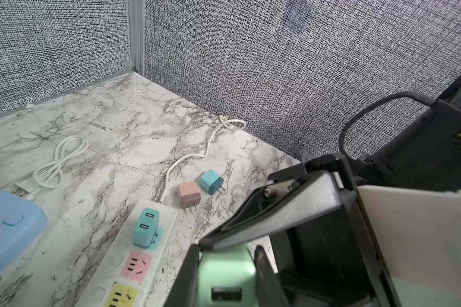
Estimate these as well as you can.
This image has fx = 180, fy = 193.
how wide is the pink plug at column 189, row 195, more than 12 centimetres?
Answer:
no
Quick one: the white strip or the pink plug at column 189, row 195, which is farther out from the camera?
Answer:
pink plug
Set the gripper width for the loose teal plug at column 211, row 182: how wide is it (cm)? A rough figure will do. Number only.
Answer:
5
If I'm looking through this camera, how far away is the pink socket at column 136, row 263 (cm)? A rough figure will do. Number only.
Answer:
27
For this image, determine the depth of the mint plug at column 226, row 275. (Unit: cm) A rough figure will do. Number only.
Answer:
7
